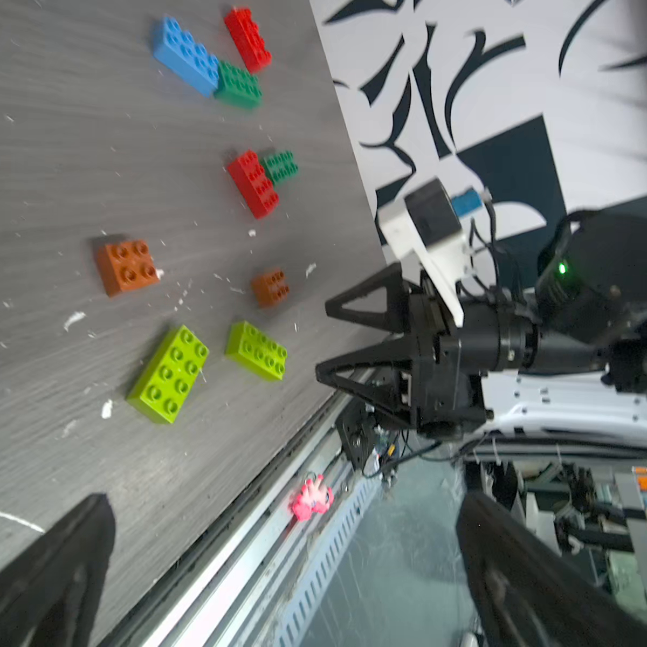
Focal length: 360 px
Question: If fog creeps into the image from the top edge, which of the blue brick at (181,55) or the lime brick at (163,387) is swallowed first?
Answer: The blue brick

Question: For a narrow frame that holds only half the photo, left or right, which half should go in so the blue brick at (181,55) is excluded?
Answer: Right

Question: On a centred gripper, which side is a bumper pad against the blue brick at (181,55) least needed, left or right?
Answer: Right

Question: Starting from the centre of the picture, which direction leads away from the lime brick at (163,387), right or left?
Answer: Right

